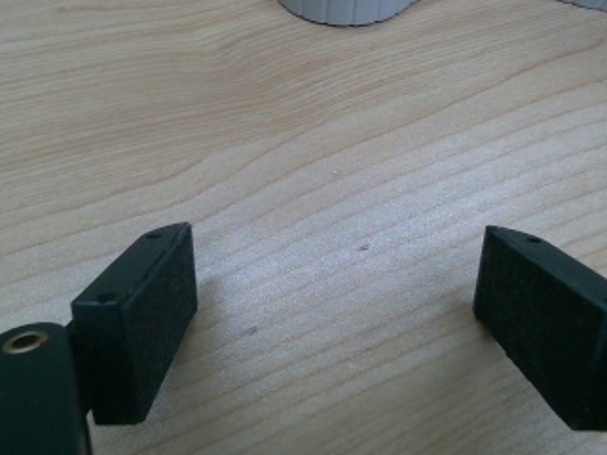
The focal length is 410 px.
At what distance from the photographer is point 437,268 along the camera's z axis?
0.380 feet

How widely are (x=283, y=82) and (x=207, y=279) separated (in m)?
0.077

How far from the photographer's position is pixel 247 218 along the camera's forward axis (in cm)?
12.1

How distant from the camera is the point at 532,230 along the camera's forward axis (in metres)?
0.122

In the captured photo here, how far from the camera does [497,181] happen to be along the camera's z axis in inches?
5.08

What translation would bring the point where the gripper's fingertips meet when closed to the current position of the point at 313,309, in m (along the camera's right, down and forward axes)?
(-0.005, 0.014, -0.004)

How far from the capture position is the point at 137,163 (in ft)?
0.423

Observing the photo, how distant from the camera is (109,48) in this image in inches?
6.03

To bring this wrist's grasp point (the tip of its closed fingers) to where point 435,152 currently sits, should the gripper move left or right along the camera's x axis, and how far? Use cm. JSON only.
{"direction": "right", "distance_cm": 3.5}

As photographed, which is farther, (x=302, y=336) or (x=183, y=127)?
(x=183, y=127)

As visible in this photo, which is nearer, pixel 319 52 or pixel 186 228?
pixel 186 228

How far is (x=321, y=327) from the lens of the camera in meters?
0.108

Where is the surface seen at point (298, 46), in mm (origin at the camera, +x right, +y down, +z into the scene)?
(-2, -69, 155)

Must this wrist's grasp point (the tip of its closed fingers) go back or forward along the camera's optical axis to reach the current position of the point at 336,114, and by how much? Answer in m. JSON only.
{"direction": "forward", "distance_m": 0.027}

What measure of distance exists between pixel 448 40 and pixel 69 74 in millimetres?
142

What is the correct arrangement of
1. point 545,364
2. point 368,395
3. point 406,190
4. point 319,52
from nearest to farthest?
point 545,364 < point 368,395 < point 406,190 < point 319,52

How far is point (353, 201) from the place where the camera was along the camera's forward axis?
0.125m

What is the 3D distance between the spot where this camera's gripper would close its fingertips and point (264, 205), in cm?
2.6

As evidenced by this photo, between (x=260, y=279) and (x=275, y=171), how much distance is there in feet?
0.117

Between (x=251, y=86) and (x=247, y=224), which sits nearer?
(x=247, y=224)

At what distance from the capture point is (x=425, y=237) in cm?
12.0

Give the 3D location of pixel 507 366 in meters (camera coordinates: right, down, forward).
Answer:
(0.051, 0.035, 0.104)

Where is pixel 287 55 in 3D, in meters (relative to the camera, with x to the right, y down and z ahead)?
(-0.006, -0.064, 0.153)

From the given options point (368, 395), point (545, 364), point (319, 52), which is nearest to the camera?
point (545, 364)

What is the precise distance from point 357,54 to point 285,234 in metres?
0.080
